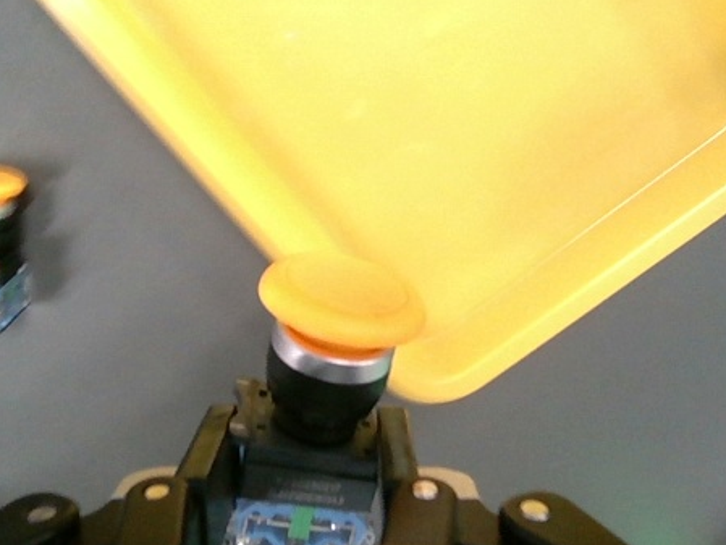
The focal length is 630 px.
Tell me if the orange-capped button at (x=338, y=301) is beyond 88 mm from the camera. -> yep
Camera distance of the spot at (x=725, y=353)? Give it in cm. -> The depth of the spot at (x=725, y=353) is 39.8 cm.
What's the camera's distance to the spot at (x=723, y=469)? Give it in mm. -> The z-distance from the camera to the spot at (x=723, y=469) is 431 mm.
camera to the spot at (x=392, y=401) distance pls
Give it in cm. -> From the viewpoint of this photo, the spot at (x=392, y=401) is 38.7 cm away.
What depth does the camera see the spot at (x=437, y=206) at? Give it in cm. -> Measured from the camera, the spot at (x=437, y=206) is 34.1 cm away.
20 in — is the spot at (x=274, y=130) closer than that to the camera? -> yep
